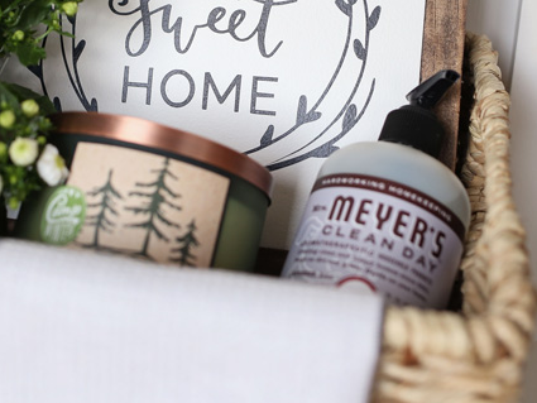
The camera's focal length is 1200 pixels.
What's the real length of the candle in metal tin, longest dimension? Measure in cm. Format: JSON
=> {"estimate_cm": 9.6}
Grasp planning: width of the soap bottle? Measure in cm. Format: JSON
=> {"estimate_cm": 6.6}
